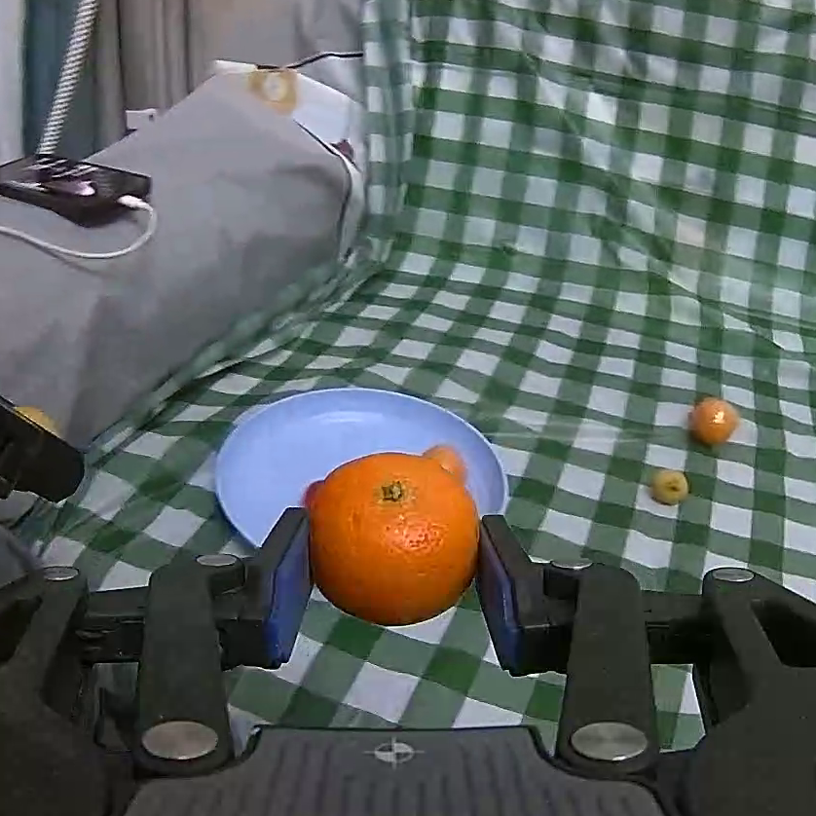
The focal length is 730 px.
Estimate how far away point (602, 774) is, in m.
0.055
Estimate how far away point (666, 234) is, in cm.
75.2
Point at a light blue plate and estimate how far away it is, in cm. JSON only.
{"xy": [291, 442], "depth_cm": 52.9}
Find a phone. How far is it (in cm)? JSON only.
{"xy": [80, 191], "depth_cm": 51.6}
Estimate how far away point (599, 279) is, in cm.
76.8
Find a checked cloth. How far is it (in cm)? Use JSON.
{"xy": [670, 165], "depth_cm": 74.1}
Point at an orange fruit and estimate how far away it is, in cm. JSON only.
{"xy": [393, 525], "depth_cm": 12.5}
